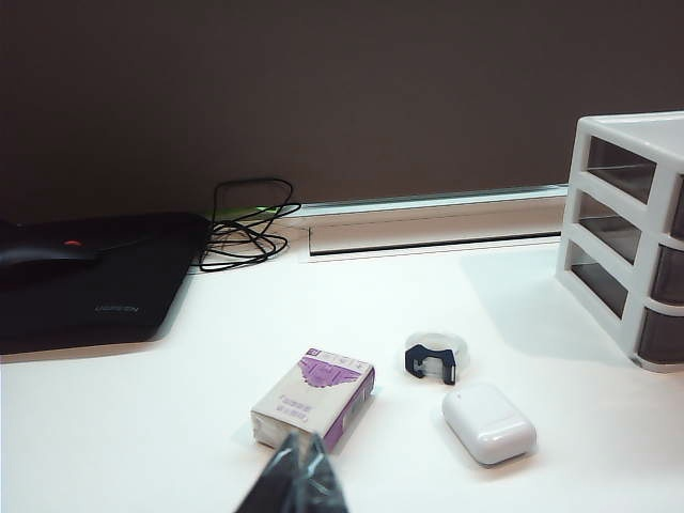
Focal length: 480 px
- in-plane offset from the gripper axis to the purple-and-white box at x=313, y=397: Left 2 cm, then down 15 cm.
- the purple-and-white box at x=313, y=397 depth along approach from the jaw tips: 17 cm.
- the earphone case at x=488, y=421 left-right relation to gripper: Right.
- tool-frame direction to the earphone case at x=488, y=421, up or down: Down.
